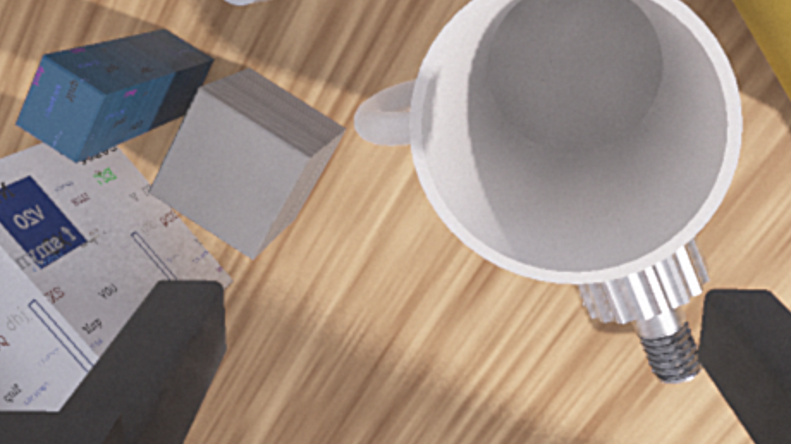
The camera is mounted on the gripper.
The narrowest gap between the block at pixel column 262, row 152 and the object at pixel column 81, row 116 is 0.015 m.
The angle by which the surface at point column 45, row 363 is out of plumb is 90 degrees.
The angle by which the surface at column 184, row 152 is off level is 0 degrees.
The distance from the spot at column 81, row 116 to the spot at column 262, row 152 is 0.063 m.
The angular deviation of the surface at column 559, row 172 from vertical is 3 degrees.
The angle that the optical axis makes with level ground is 66 degrees.
